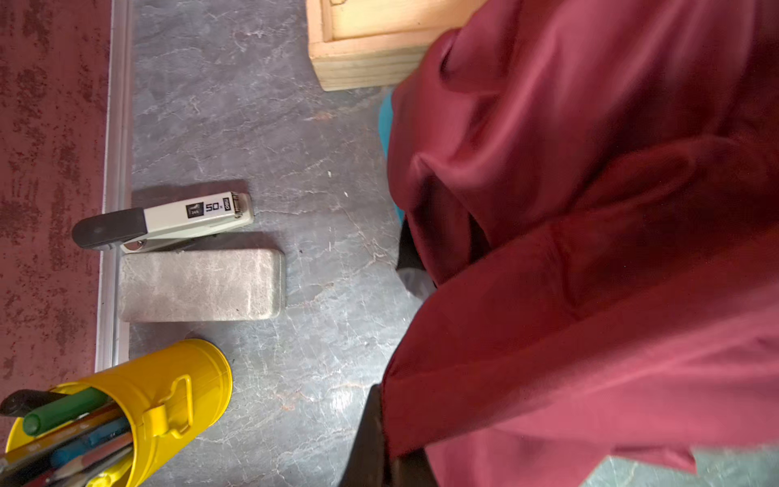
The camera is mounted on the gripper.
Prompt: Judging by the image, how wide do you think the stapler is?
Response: ~33 mm

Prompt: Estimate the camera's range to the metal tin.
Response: ~272 mm

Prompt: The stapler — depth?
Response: ~265 mm

